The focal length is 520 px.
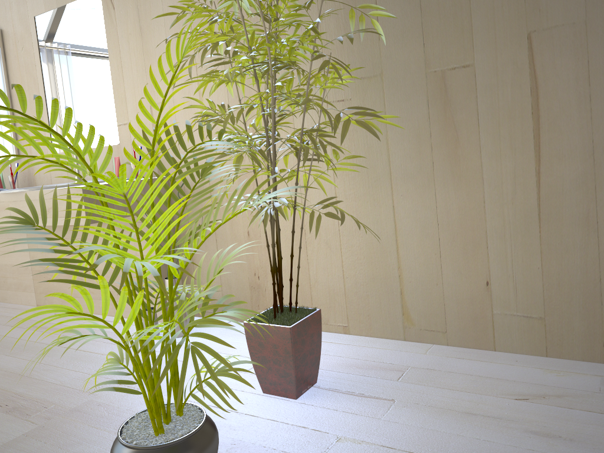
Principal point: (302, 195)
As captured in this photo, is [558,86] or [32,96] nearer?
[558,86]

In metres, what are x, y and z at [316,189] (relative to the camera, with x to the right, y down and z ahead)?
(0.06, -0.02, 2.34)

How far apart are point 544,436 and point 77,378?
1.74 metres

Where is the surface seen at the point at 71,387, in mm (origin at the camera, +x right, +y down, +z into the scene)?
(-913, 759, 2064)

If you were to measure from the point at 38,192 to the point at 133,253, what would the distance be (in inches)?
22.6

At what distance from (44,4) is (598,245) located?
326cm

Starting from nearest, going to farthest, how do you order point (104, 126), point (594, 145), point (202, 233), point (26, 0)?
point (202, 233)
point (594, 145)
point (104, 126)
point (26, 0)

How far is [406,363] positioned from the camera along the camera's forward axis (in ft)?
6.47

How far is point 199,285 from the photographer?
4.43ft

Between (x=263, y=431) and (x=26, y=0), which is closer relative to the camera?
(x=263, y=431)

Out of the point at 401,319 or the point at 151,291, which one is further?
the point at 151,291

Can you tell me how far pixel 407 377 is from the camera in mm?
1857

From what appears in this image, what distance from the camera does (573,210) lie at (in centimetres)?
181

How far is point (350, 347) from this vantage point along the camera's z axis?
2.19m

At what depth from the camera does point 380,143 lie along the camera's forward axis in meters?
2.15

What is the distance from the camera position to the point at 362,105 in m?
2.18

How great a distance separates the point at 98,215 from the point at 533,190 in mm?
1876

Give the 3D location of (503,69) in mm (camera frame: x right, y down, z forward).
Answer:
(722, -449, 1871)

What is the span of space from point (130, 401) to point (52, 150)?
1104 millimetres

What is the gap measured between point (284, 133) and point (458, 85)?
808 mm

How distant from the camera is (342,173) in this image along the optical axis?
2262mm

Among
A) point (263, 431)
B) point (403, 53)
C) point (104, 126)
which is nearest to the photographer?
point (263, 431)

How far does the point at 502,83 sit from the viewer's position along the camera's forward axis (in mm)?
1877
